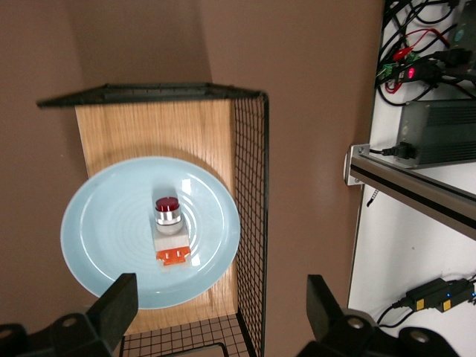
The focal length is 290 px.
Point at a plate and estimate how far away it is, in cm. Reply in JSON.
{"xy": [108, 224], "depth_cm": 30.8}
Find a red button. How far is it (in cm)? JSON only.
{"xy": [167, 204], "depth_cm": 30.6}
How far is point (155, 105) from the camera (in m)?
0.282
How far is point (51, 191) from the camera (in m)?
0.431
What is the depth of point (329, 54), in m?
0.472
